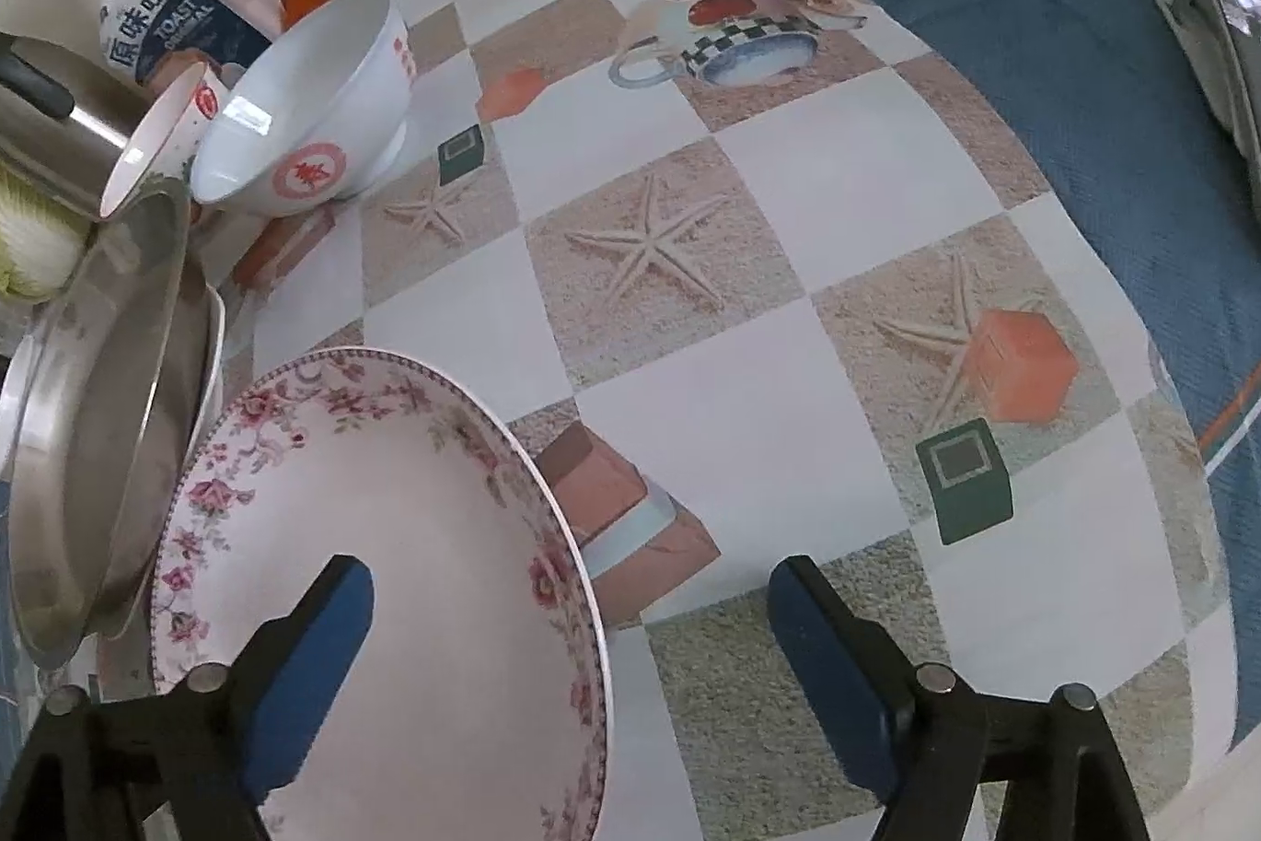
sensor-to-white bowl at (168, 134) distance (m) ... 0.22
